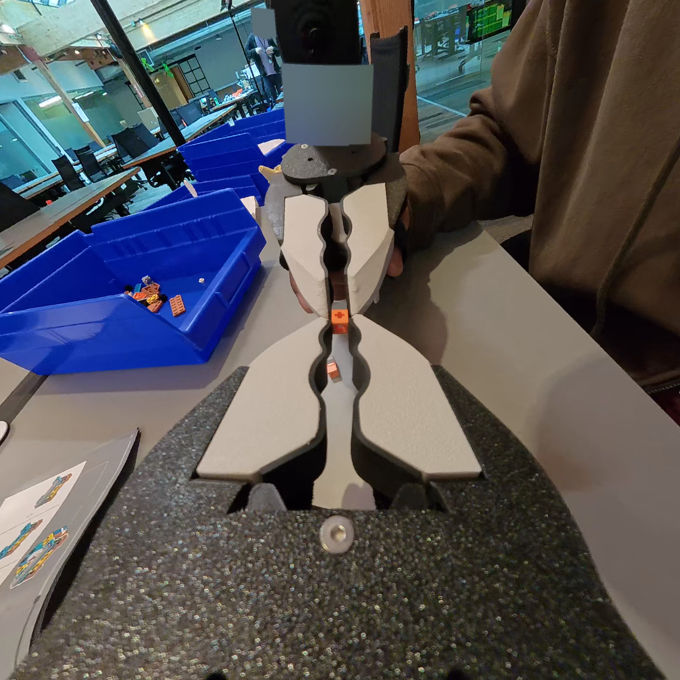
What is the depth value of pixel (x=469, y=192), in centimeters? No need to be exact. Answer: About 30cm
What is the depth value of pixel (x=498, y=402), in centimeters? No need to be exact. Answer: About 19cm
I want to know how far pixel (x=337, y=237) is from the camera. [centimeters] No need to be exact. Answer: About 20cm
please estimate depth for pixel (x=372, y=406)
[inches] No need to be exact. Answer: About 3in
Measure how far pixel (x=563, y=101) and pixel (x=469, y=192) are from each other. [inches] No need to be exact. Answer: About 4in
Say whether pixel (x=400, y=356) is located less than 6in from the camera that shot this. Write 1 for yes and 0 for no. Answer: 1
